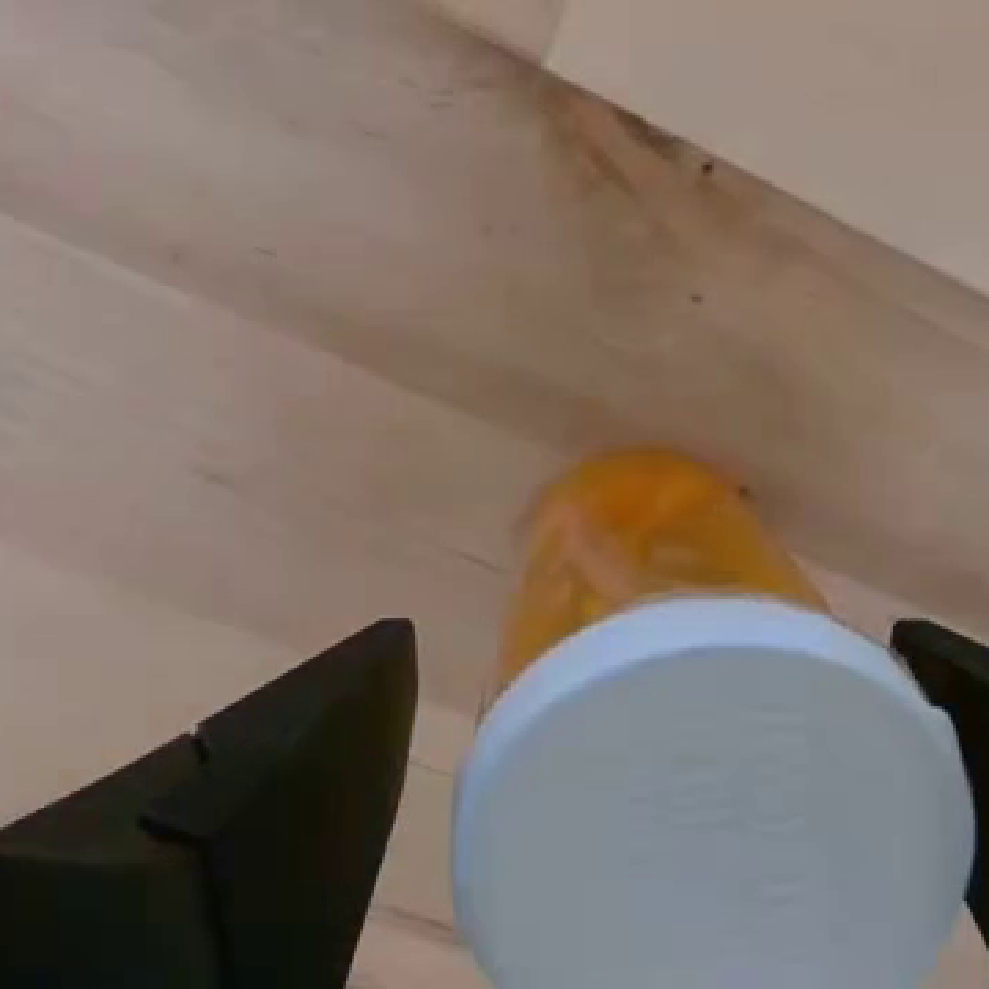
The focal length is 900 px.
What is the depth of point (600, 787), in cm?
7.2
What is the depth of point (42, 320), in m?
0.121
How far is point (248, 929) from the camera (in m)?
0.064
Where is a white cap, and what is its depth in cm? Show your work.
Location: (715, 822)
Opposite edges: (457, 792), (968, 792)
Span in pixels = 968 - 457 = 511 px
Actual span ~ 4.3 cm
Distance from the camera = focal length * actual span / span in pixels = 900 * 4.3 / 511 = 7.6 cm
